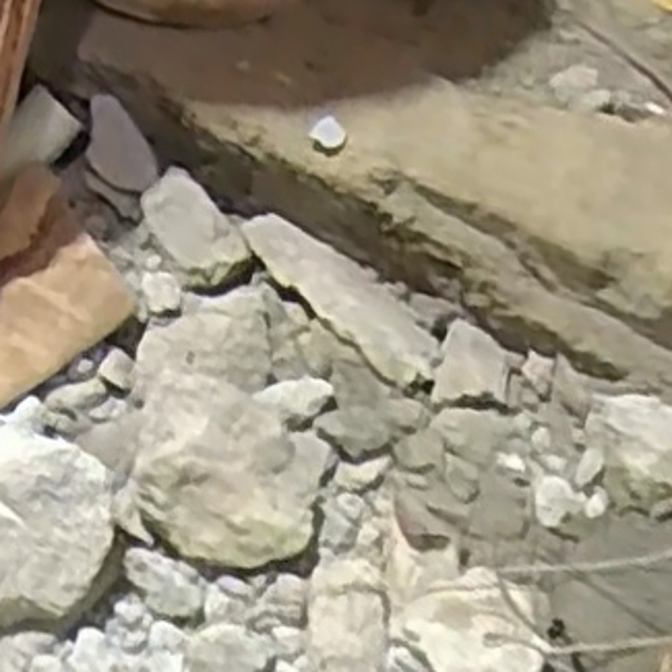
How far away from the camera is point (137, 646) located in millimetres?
542

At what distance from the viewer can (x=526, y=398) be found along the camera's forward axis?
1.948 ft

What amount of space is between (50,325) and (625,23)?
0.325 meters

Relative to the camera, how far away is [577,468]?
573 millimetres

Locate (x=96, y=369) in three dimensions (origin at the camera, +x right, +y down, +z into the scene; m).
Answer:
(-0.112, 0.016, 0.598)

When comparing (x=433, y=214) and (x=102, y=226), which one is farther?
(x=102, y=226)

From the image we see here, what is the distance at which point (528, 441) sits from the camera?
23.07 inches

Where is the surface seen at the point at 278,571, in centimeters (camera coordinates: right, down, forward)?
(-2.5, 9.7, 55.1)

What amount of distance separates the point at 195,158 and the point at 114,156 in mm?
41

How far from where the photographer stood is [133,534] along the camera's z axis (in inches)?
22.34

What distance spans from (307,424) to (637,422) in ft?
0.456

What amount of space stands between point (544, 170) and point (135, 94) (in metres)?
0.200

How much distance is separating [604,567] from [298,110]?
0.772 ft

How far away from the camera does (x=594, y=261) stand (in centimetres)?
56.5

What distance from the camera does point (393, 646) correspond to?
526mm

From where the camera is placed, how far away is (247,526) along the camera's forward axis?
1.772ft

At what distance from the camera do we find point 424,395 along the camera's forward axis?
59.0 centimetres

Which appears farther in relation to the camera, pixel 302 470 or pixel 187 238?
pixel 187 238

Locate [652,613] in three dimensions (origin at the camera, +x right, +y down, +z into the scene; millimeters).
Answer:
(120, 105, 528)

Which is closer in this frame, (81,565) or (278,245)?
(81,565)

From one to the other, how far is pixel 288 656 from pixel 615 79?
310 mm
